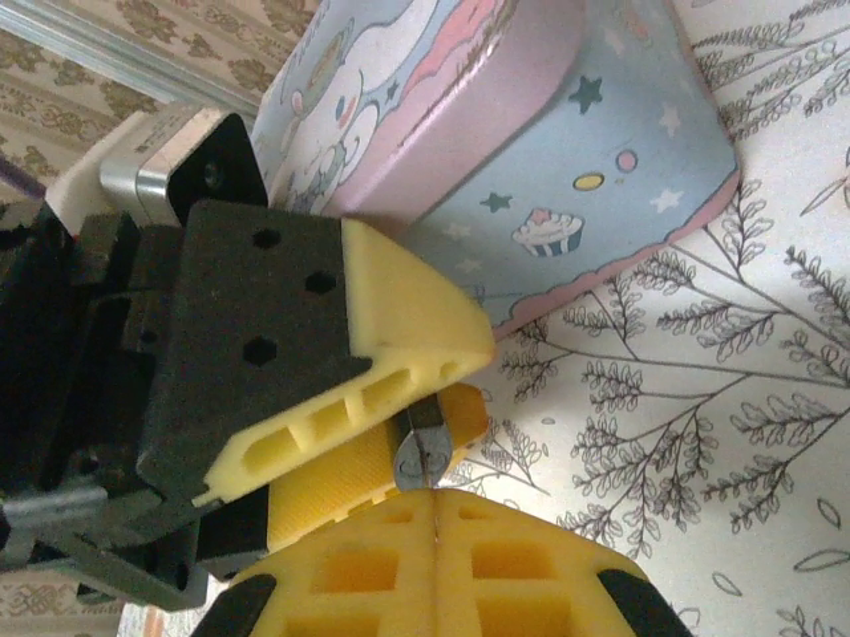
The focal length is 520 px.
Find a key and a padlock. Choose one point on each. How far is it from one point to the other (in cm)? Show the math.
Key: pixel (423, 458), depth ≈ 11.1 cm
Padlock: pixel (425, 418), depth ≈ 10.3 cm
Offset across the image ≈ 1.0 cm
Depth offset = 11.1 - 10.3 = 0.8 cm
Total distance = √(offset across the image² + depth offset²) = √(1.0² + 0.8²) = 1.3 cm
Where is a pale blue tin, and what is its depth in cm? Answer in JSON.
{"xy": [531, 133], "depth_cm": 9.7}
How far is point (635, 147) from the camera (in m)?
0.103
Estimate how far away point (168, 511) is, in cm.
8.7
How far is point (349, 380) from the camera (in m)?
0.088
